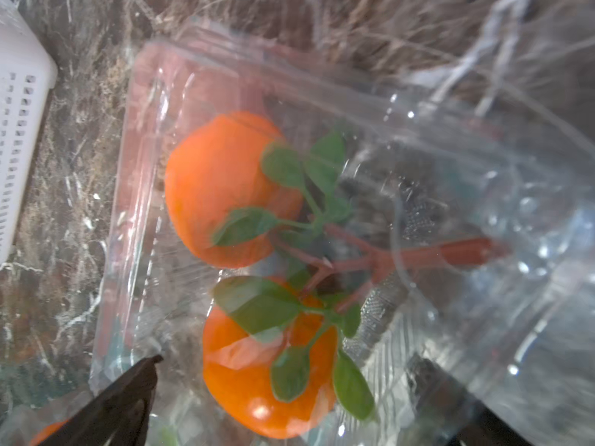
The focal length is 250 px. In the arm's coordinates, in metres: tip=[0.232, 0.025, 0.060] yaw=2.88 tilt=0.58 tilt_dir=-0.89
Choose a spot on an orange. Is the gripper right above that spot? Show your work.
Orange: at (292, 416)
Where the gripper would land: (330, 310)
Gap right in the picture ~ 0.003 m
Gap up in the picture ~ -0.018 m
Picture right, in the arm's axes = (cos(yaw), sin(yaw)) = (cos(2.88), sin(2.88)) = (-0.966, 0.259)
Picture up, in the arm's axes = (-sin(yaw), cos(yaw)) = (-0.259, -0.966)
Move = gap right * picture right + gap up * picture up = 0.003 * (-0.966, 0.259) + (-0.018) * (-0.259, -0.966) = (0.002, 0.018) m
Target = tip + move = (0.232, 0.025) + (0.002, 0.018) = (0.234, 0.043) m
Distance to move = sqrt(0.002**2 + 0.018**2) = 0.018 m
Lined up (within 0.02 m)? 0.018 < 0.02, so yes
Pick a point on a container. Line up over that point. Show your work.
Container: at (433, 203)
Where the gripper would land: (330, 310)
Gap right in the picture ~ 0.046 m
Gap up in the picture ~ 0.057 m
Picture right, in the arm's axes = (cos(yaw), sin(yaw)) = (cos(2.88), sin(2.88)) = (-0.966, 0.259)
Picture up, in the arm's axes = (-sin(yaw), cos(yaw)) = (-0.259, -0.966)
Move = gap right * picture right + gap up * picture up = 0.046 * (-0.966, 0.259) + 0.057 * (-0.259, -0.966) = (-0.059, -0.043) m
Target = tip + move = (0.232, 0.025) + (-0.059, -0.043) = (0.173, -0.018) m
Distance to move = sqrt((-0.059)**2 + (-0.043)**2) = 0.073 m
Already lined up (within 0.02 m)? 0.073 >= 0.02, so no
